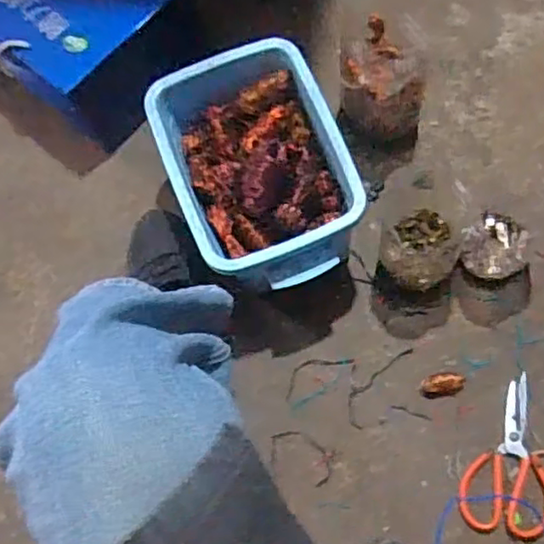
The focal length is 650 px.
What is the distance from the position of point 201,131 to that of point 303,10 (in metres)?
0.295

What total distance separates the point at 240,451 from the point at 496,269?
0.537 m

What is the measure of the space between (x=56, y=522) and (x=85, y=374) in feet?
0.270

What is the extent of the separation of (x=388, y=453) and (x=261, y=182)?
1.194ft

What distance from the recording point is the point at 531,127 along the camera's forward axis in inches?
35.40

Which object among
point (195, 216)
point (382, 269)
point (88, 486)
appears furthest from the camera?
point (382, 269)

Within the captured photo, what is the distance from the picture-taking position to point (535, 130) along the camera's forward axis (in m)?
0.896

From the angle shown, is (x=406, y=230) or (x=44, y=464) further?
(x=406, y=230)

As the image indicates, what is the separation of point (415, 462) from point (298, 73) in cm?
48.4

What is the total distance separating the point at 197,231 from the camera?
742 mm

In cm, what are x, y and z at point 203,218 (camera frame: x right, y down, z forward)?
(-7.5, -5.8, 77.4)

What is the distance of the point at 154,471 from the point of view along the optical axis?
0.363 metres

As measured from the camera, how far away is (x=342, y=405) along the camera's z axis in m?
0.801

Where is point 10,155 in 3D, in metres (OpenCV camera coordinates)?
(-0.368, -0.159, 1.015)

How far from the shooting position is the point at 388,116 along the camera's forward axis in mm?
855

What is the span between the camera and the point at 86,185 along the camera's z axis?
963 mm

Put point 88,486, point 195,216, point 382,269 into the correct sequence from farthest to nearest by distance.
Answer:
point 382,269
point 195,216
point 88,486

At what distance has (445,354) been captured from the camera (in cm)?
80.9

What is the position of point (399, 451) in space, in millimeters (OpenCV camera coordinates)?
(159, 225, 775)

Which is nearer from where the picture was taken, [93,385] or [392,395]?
[93,385]

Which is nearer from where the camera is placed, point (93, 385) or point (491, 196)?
point (93, 385)

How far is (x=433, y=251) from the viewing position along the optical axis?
803 mm

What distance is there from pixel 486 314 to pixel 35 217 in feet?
2.066
